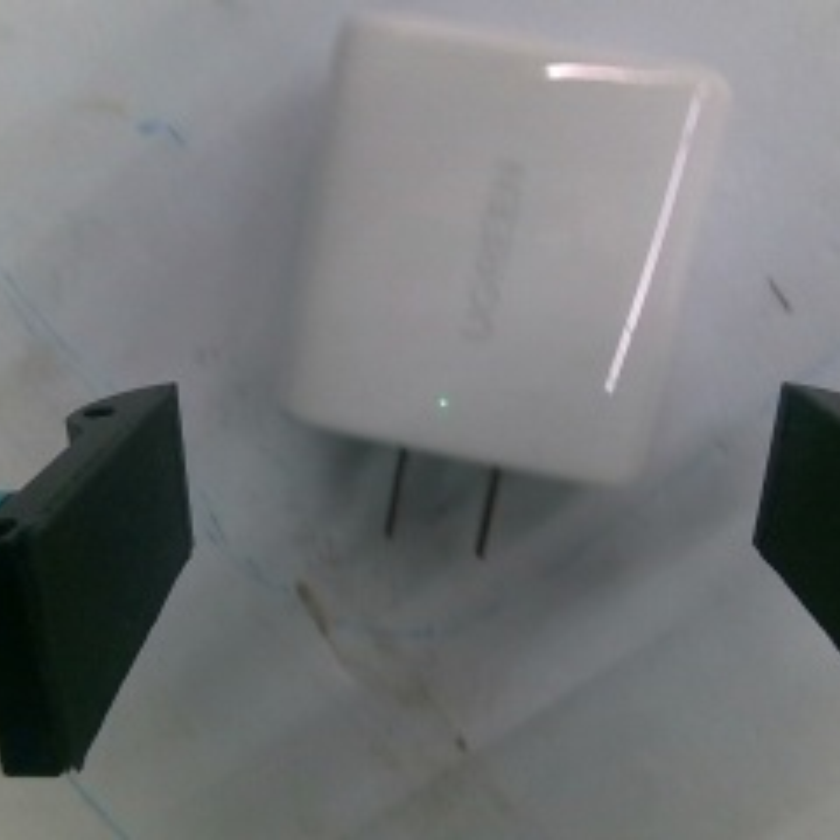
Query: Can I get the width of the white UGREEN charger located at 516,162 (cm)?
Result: ~4.2 cm
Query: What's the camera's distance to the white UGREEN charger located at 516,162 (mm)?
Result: ~83 mm
